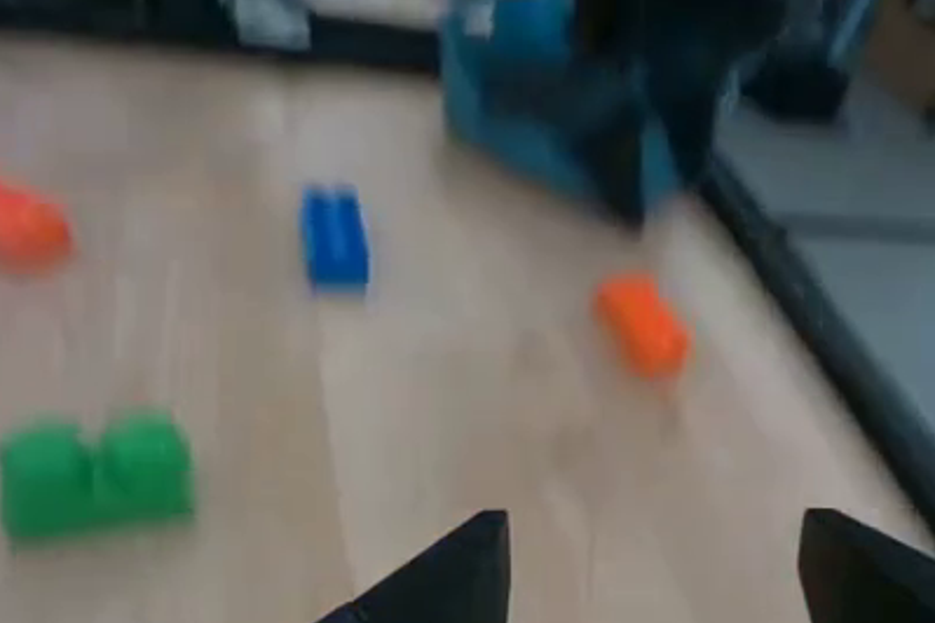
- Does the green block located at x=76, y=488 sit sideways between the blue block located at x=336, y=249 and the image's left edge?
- Yes
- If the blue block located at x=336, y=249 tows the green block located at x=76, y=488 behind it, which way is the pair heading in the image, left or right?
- Right
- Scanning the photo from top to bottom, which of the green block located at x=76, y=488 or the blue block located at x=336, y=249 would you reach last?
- The green block
